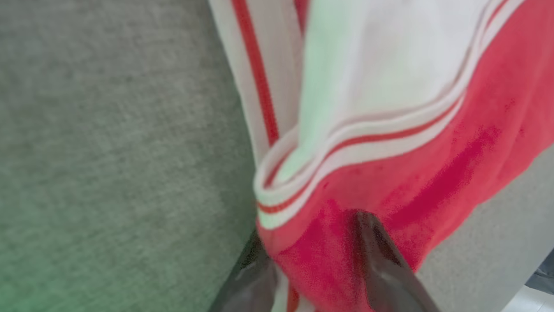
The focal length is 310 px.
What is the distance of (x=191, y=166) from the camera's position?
7.4 cm

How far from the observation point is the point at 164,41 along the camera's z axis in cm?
6.9

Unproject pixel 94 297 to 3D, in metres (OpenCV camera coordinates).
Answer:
(-0.039, 0.030, 0.070)

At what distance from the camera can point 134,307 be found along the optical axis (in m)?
0.073

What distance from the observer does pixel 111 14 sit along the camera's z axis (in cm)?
6.5

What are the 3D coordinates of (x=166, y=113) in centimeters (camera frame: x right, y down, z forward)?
(-2.3, -0.9, 7.1)

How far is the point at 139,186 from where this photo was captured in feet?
0.231

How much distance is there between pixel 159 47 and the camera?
0.069 meters

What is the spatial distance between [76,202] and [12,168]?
0.039 feet

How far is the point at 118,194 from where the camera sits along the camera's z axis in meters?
0.069

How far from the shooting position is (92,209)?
68mm

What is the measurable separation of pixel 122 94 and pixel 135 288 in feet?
0.138

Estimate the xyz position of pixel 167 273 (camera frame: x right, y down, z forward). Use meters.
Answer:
(-0.025, 0.027, 0.075)

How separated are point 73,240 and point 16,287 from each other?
0.044ft

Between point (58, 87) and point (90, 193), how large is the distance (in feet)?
0.068

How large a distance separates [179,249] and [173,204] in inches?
0.43

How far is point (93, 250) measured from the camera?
6.9cm
